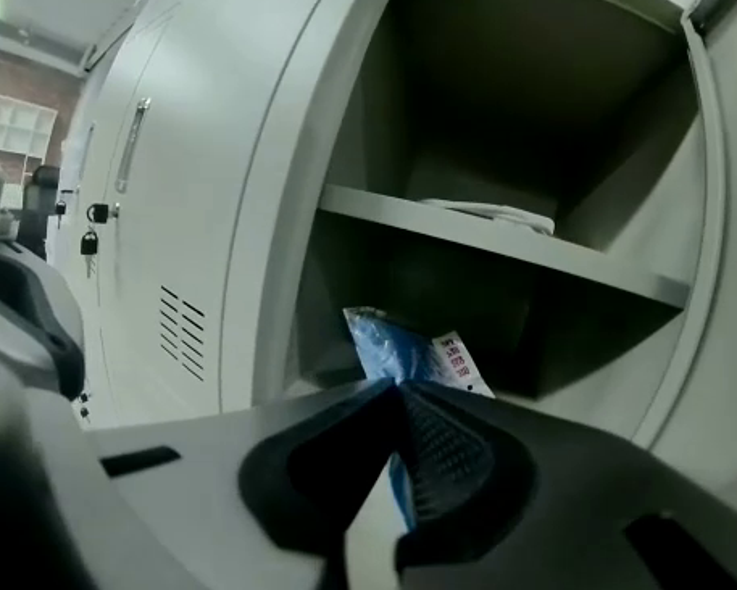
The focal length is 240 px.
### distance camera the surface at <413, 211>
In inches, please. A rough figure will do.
Looks like 6 in.

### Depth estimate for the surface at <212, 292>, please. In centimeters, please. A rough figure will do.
I'd say 15 cm.

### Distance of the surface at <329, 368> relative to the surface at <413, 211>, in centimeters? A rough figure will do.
Looks like 24 cm.

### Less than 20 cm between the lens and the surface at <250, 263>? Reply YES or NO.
YES

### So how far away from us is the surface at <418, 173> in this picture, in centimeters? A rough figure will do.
Somewhere near 47 cm.

